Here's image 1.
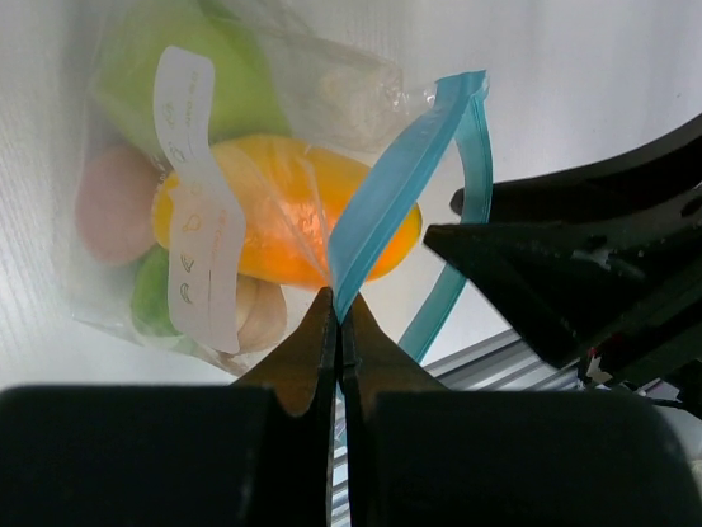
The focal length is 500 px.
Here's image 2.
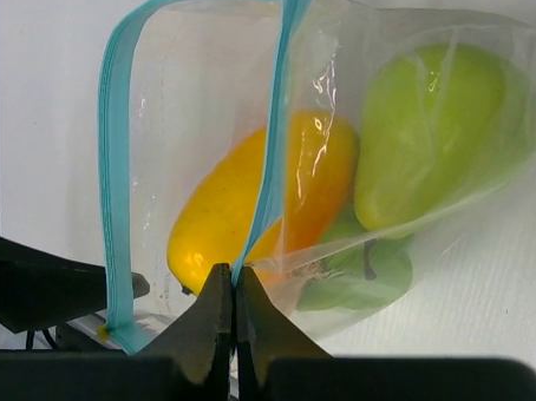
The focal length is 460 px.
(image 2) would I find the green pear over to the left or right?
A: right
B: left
A

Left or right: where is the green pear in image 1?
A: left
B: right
A

